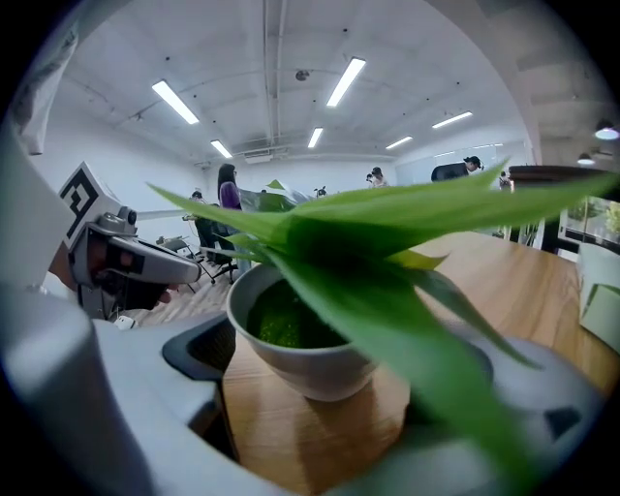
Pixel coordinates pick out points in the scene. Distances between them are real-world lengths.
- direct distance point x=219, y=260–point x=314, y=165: 4.740 metres
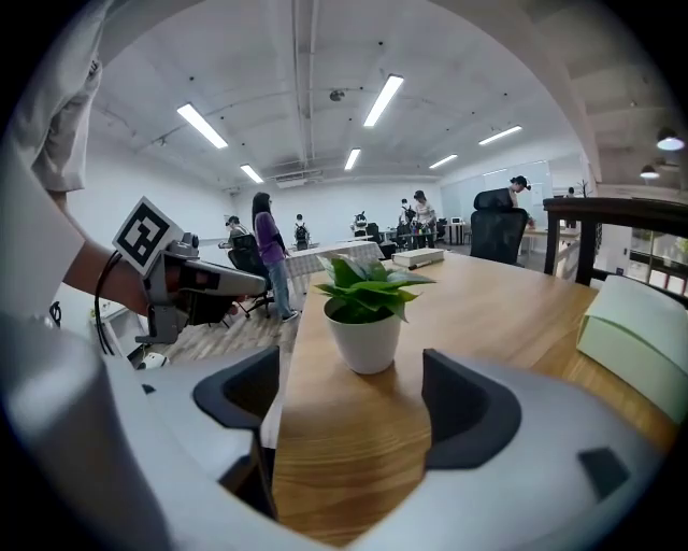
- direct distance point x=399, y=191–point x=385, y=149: 1.586 metres
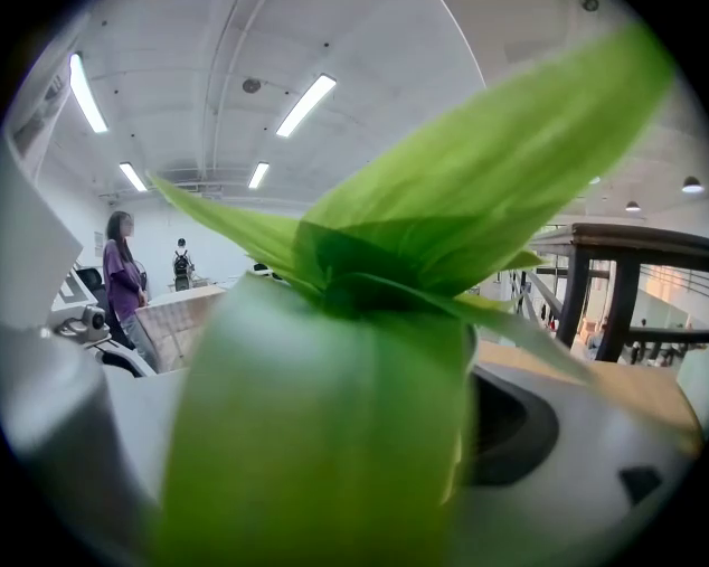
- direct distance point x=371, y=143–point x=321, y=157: 1.380 metres
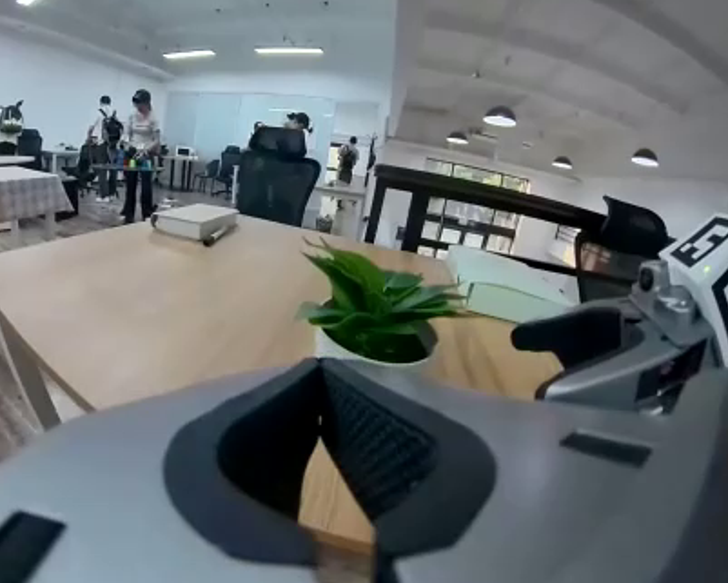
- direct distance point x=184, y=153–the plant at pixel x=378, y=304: 6.344 metres
